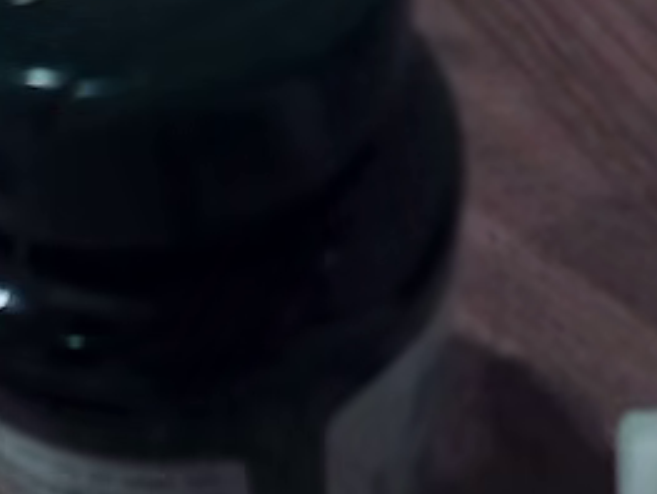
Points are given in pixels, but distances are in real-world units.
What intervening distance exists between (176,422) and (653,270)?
0.481ft

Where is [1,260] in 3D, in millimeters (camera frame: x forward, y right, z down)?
(104, -35, 1)

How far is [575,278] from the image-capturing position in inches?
8.58

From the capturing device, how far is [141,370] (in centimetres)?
10.6

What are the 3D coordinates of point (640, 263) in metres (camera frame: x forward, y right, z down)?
(0.217, 0.081, 0.005)

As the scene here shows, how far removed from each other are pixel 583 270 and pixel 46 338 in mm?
148

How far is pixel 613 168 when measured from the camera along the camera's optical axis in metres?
0.229

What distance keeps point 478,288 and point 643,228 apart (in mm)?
47

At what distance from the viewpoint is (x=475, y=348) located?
215 mm

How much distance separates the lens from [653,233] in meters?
0.219

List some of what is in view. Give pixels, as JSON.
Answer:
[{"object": "pill bottle", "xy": [158, 220]}]

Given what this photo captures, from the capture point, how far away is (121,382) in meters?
0.107

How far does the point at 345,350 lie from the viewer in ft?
0.355

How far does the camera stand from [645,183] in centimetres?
22.5
